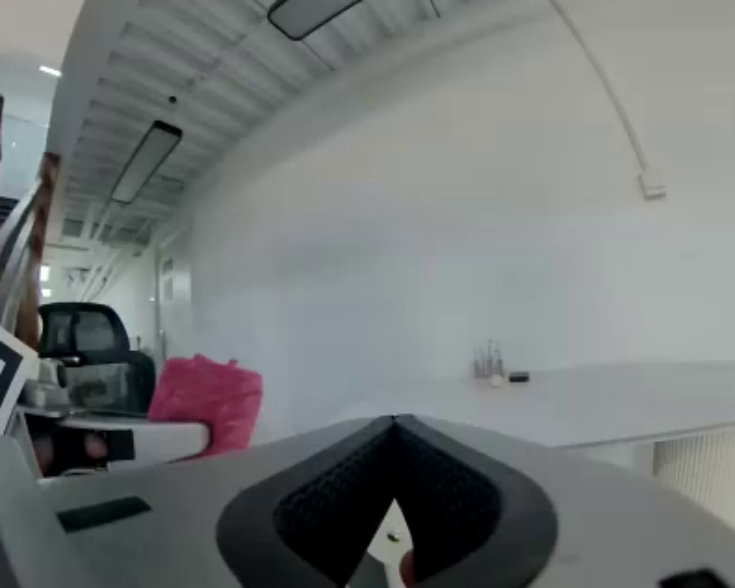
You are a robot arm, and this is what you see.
Is the distance from the camera to the surface at (435, 80) smaller than the distance from the camera to the surface at (351, 164)?
Answer: yes
Is the distance from the camera to the surface at (373, 314) smaller than the distance from the camera to the surface at (576, 396)?
Answer: no
Is the distance from the camera to the surface at (184, 351) smaller than the distance from the camera to the surface at (455, 62)?
Answer: no
What's the as-the-crow-flies distance from the surface at (184, 351) to the surface at (182, 219) (mm)?
Answer: 1188
Estimate how far from the lens the surface at (182, 219) is. I need it in mm.
Answer: 2371
Determine the distance from the surface at (373, 314) to the surface at (435, 80). I need it in mm.
Answer: 1062
